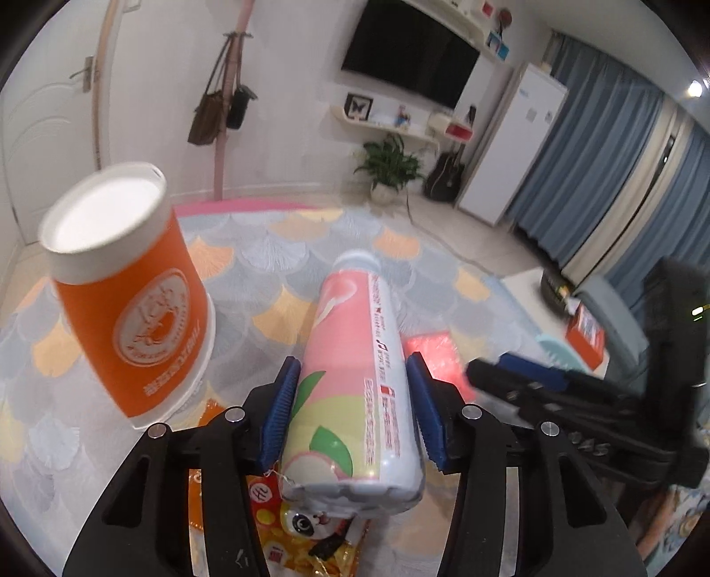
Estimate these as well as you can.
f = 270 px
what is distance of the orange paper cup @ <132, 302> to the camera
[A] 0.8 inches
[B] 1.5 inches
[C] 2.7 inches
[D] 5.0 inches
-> [C]
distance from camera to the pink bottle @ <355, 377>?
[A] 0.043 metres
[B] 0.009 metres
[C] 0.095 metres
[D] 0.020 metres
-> [C]
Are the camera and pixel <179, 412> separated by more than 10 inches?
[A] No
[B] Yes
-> [A]
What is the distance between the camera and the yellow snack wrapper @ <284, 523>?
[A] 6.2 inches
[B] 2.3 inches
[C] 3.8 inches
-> [C]
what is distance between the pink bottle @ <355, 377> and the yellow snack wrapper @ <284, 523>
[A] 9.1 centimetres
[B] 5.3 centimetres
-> [A]
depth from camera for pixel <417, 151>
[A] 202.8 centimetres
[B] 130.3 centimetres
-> [A]
